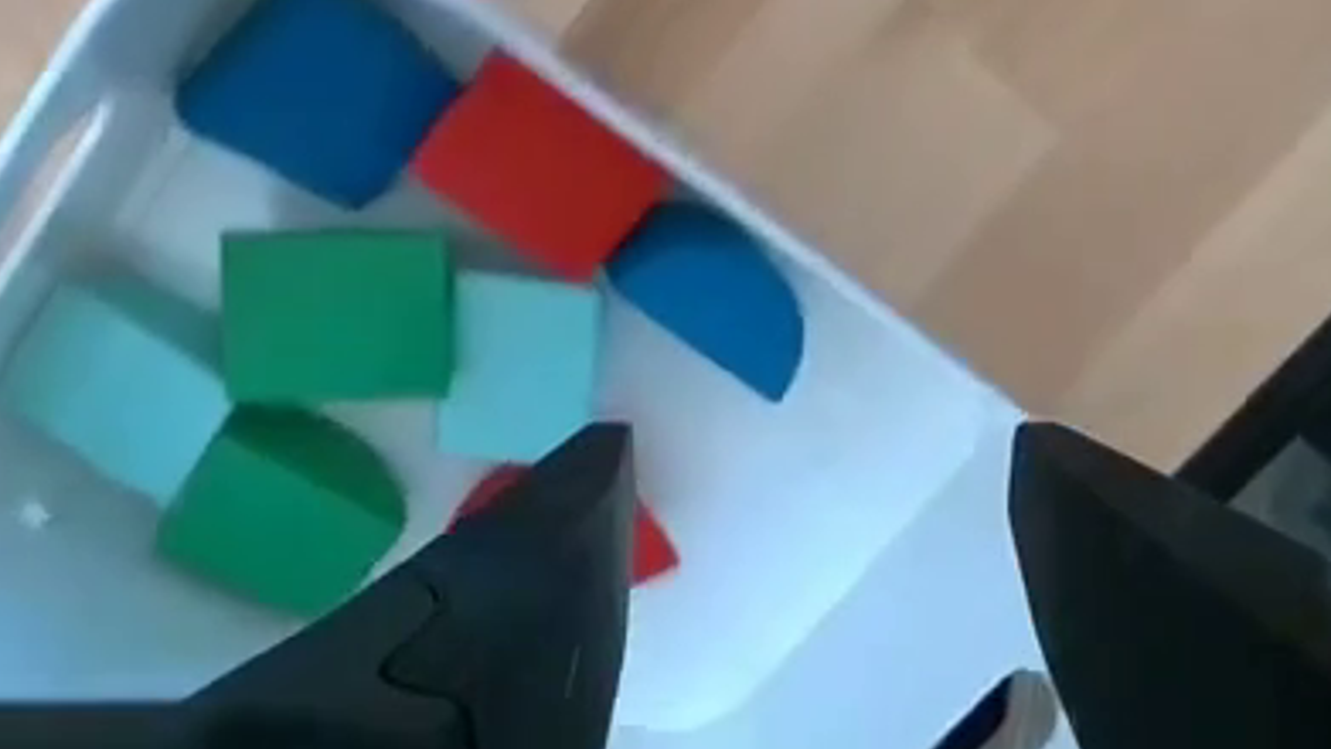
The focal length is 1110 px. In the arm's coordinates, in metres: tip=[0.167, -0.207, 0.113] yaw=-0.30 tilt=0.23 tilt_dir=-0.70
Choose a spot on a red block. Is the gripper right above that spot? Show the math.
Red block: at (532, 168)
Going straight down, the gripper lands at: (652, 171)
Gap right in the image ≈ -0.021 m
Gap up in the image ≈ 0.002 m
Image right, in the arm's axes = (cos(yaw), sin(yaw)) = (cos(-0.30), sin(-0.30)) = (0.955, -0.296)
Image up, in the arm's axes = (-sin(yaw), cos(yaw)) = (0.296, 0.955)
Move = gap right * image right + gap up * image up = -0.021 * (0.955, -0.296) + 0.002 * (0.296, 0.955) = (-0.019, 0.008) m
Goal = tip + move = (0.167, -0.207) + (-0.019, 0.008) = (0.148, -0.199) m
Length of the move = sqrt((-0.019)^2 + 0.008^2) = 0.021 m
Lined up (within 0.02 m)? 0.021 >= 0.02, so no
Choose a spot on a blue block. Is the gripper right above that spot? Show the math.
Blue block: at (318, 90)
Going straight down, the gripper lands at: (652, 171)
Gap right in the image ≈ -0.054 m
Gap up in the image ≈ 0.017 m
Image right, in the arm's axes = (cos(yaw), sin(yaw)) = (cos(-0.30), sin(-0.30)) = (0.955, -0.296)
Image up, in the arm's axes = (-sin(yaw), cos(yaw)) = (0.296, 0.955)
Move = gap right * image right + gap up * image up = -0.054 * (0.955, -0.296) + 0.017 * (0.296, 0.955) = (-0.047, 0.032) m
Goal = tip + move = (0.167, -0.207) + (-0.047, 0.032) = (0.120, -0.175) m
Length of the move = sqrt((-0.047)^2 + 0.032^2) = 0.057 m
Lined up (within 0.02 m)? 0.057 >= 0.02, so no
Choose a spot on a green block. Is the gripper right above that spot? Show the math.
Green block: at (342, 291)
Going straight down, the gripper lands at: (652, 171)
Gap right in the image ≈ -0.056 m
Gap up in the image ≈ -0.019 m
Image right, in the arm's axes = (cos(yaw), sin(yaw)) = (cos(-0.30), sin(-0.30)) = (0.955, -0.296)
Image up, in the arm's axes = (-sin(yaw), cos(yaw)) = (0.296, 0.955)
Move = gap right * image right + gap up * image up = -0.056 * (0.955, -0.296) + (-0.019) * (0.296, 0.955) = (-0.059, -0.002) m
Goal = tip + move = (0.167, -0.207) + (-0.059, -0.002) = (0.108, -0.209) m
Length of the move = sqrt((-0.059)^2 + (-0.002)^2) = 0.059 m
Lined up (within 0.02 m)? 0.059 >= 0.02, so no
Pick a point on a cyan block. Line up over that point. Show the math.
Cyan block: at (114, 383)
Going straight down, the gripper lands at: (652, 171)
Gap right in the image ≈ -0.099 m
Gap up in the image ≈ -0.036 m
Image right, in the arm's axes = (cos(yaw), sin(yaw)) = (cos(-0.30), sin(-0.30)) = (0.955, -0.296)
Image up, in the arm's axes = (-sin(yaw), cos(yaw)) = (0.296, 0.955)
Move = gap right * image right + gap up * image up = -0.099 * (0.955, -0.296) + (-0.036) * (0.296, 0.955) = (-0.105, -0.005) m
Goal = tip + move = (0.167, -0.207) + (-0.105, -0.005) = (0.062, -0.212) m
Length of the move = sqrt((-0.105)^2 + (-0.005)^2) = 0.105 m
Lined up to begin with (within 0.02 m)? 0.105 >= 0.02, so no
